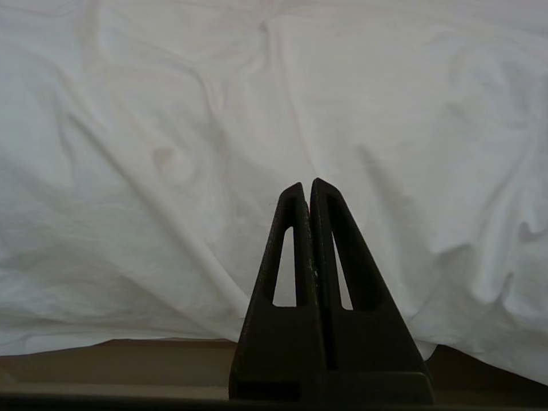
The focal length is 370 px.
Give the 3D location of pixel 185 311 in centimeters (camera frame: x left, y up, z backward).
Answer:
(8.3, -9.9, -34.7)

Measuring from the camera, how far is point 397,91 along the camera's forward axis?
0.331 meters

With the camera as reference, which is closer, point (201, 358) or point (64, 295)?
point (64, 295)

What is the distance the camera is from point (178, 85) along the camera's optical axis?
13.67 inches

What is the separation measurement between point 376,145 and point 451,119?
7.3cm

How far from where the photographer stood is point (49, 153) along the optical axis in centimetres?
30.8

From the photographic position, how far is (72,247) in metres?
0.319

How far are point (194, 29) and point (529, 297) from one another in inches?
18.07

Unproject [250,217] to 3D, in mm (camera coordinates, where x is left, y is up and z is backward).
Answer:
(19, -9, -300)

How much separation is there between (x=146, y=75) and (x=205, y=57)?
70 millimetres

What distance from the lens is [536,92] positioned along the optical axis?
0.315m

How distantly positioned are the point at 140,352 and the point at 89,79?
19.11 inches

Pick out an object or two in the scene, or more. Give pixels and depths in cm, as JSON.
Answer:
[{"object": "duvet", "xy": [137, 170], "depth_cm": 29.4}]

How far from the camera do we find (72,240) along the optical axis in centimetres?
31.6

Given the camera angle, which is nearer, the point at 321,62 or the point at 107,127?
the point at 107,127

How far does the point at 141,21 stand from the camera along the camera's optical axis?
0.462 meters

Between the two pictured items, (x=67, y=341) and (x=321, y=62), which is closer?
(x=321, y=62)

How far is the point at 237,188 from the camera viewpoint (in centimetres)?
30.0
